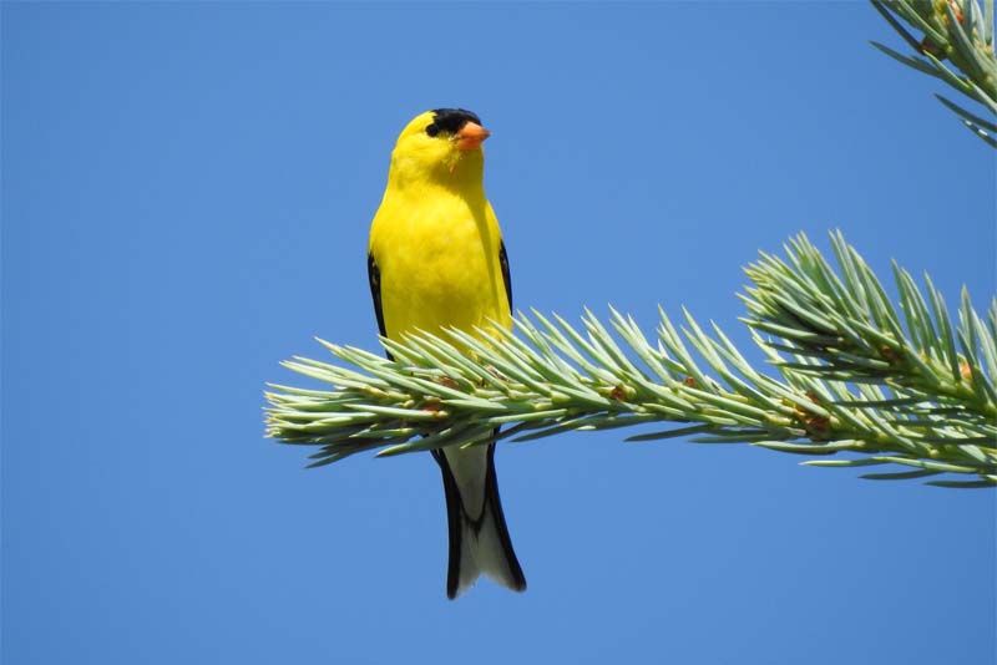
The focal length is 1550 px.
From the image, estimate how long the american goldfinch really is. [centimeters] Answer in JSON.
Answer:
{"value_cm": 12.1}
Give me the width of the american goldfinch, please. [centimeters] Answer in JSON.
Answer:
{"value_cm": 3.4}
